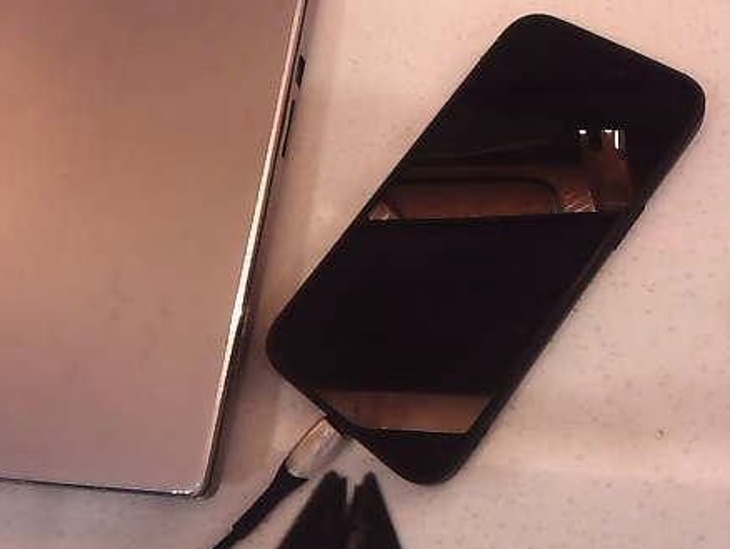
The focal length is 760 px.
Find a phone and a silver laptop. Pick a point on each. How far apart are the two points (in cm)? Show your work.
Phone: at (435, 301), depth ≈ 25.1 cm
Silver laptop: at (90, 105), depth ≈ 30.7 cm
Difference in the image plane ≈ 15.6 cm
Depth difference = 30.7 - 25.1 = 5.6 cm
Distance = √(difference in the image plane² + depth difference²) = √(15.6² + 5.6²) = 16.6 cm
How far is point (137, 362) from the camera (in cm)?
25.2
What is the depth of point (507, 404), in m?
0.24
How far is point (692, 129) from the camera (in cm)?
25.6
